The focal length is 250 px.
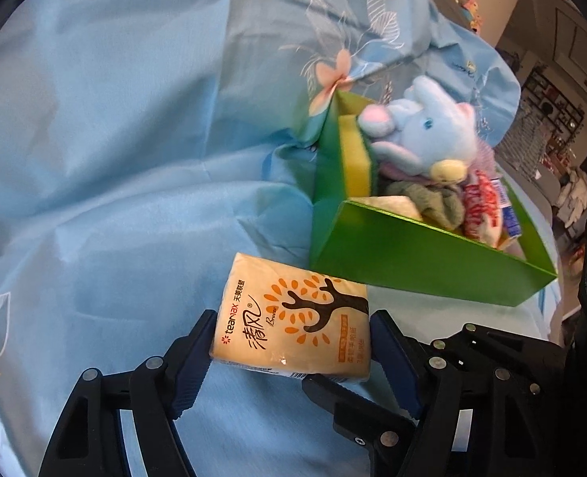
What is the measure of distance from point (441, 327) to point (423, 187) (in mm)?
117

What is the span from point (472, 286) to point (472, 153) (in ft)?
0.359

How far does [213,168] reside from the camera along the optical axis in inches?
8.27

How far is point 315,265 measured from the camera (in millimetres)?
162

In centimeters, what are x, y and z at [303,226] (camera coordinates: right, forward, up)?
(0.8, 19.6, 0.9)

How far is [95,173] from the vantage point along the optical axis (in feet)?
0.478

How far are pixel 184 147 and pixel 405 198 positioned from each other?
18.1 cm

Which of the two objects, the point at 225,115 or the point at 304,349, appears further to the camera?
the point at 225,115

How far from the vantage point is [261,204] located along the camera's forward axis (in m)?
0.191

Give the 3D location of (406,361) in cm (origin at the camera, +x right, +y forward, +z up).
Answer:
(4.1, 7.4, -4.4)

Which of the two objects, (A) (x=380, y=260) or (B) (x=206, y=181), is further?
(B) (x=206, y=181)

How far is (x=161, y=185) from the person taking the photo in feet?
0.609

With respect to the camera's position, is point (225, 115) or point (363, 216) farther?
point (225, 115)

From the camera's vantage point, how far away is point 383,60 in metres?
0.223

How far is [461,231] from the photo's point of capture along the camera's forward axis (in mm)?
168

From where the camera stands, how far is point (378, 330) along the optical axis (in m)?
0.104

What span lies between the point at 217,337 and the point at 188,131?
16.1cm

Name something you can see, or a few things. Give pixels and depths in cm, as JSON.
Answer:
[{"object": "blue cloth", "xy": [119, 155], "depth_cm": 15.0}, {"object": "tissue pack", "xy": [295, 323], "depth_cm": 10.3}]
